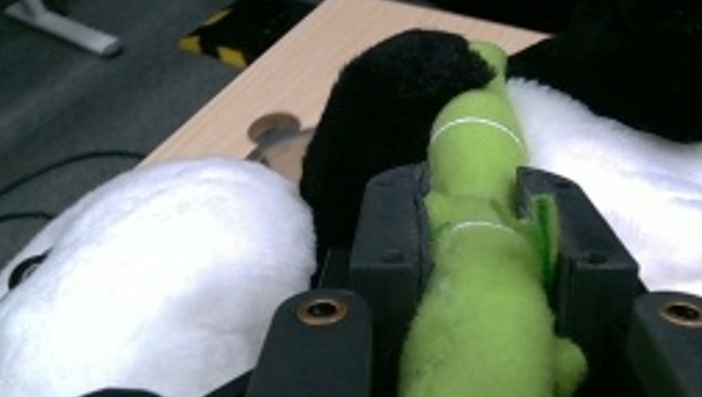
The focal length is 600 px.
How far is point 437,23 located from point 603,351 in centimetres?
63.1

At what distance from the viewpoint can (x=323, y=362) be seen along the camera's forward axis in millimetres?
65

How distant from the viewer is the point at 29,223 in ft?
4.70

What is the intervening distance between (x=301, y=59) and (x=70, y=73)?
1.43 metres

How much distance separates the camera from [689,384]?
0.06 m

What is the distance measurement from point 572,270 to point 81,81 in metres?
1.93

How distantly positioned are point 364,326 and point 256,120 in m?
0.53

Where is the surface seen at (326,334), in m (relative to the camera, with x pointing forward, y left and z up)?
(0.070, 0.003, -0.015)

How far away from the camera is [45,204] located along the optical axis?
1.47 m

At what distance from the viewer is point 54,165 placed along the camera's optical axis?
61.55 inches

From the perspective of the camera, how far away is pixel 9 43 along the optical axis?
78.59 inches

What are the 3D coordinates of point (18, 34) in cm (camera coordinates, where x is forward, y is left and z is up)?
(202.9, 104.9, 52.3)

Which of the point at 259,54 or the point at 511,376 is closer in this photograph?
the point at 511,376

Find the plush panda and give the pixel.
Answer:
(689, 201)

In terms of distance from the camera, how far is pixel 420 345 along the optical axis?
71mm

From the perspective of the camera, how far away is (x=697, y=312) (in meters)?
0.07

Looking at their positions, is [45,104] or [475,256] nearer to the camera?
[475,256]

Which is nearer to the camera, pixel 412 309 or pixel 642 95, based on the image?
pixel 412 309
